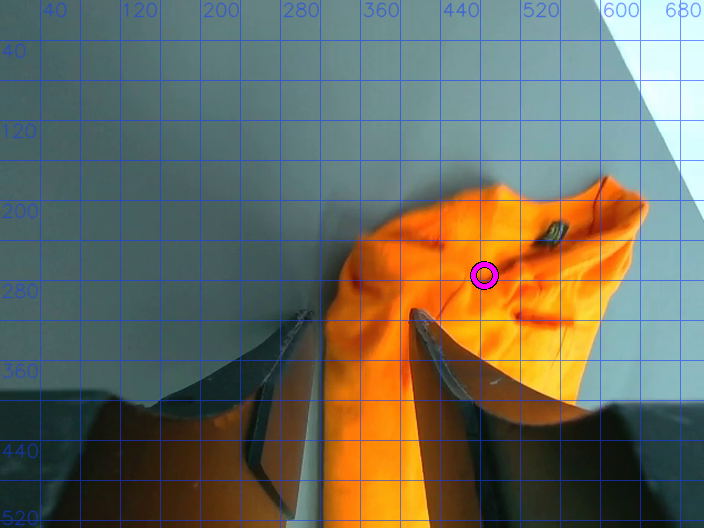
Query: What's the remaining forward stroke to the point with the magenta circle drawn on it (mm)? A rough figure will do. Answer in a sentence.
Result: The along-axis distance from the fingertips to the point with the magenta circle drawn on it works out to 41 mm.
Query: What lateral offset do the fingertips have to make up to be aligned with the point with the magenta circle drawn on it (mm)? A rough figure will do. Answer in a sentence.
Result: The lateral shift required before the jaws line up with the point with the magenta circle drawn on it is 56 mm to the right.
